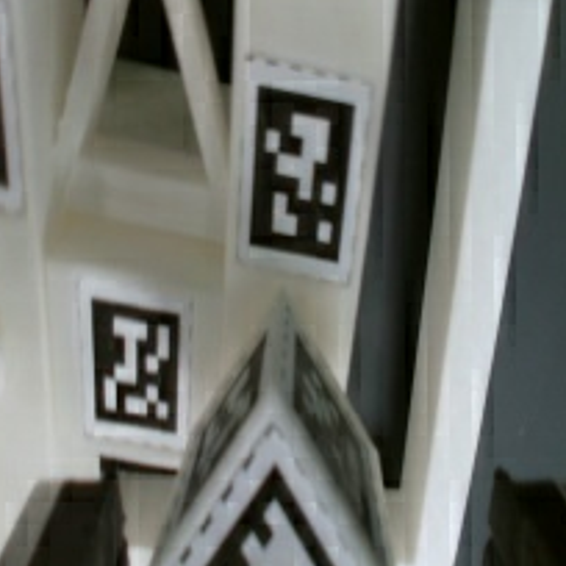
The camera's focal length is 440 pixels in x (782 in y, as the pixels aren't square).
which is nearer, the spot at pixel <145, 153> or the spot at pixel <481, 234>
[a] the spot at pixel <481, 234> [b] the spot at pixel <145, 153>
b
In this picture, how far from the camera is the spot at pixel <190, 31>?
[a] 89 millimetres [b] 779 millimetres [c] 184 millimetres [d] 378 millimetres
a
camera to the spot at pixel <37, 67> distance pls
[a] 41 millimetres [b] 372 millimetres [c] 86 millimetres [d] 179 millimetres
c
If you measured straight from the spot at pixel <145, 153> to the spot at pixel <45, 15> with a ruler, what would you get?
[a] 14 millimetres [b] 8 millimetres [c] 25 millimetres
c
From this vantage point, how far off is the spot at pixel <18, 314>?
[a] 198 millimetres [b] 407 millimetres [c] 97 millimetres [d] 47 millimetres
c
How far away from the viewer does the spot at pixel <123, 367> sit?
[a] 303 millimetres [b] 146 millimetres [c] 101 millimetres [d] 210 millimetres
c
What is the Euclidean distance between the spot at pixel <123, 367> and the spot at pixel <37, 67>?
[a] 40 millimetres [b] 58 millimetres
a
